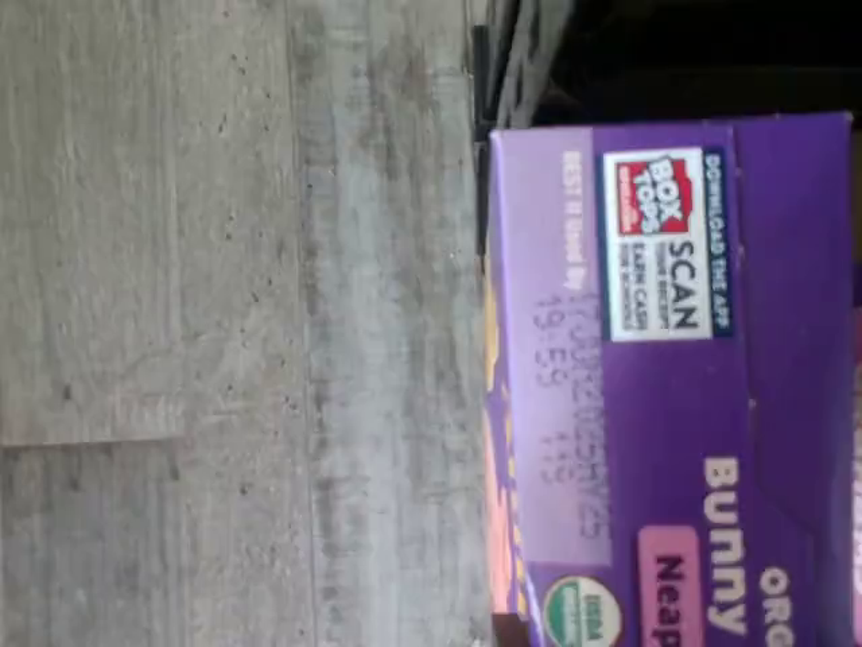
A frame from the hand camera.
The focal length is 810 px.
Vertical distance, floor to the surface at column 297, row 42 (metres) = 0.000
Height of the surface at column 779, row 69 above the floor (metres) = 0.132
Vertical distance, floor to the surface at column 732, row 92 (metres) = 0.130
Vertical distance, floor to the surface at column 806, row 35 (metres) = 0.140
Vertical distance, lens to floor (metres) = 0.385
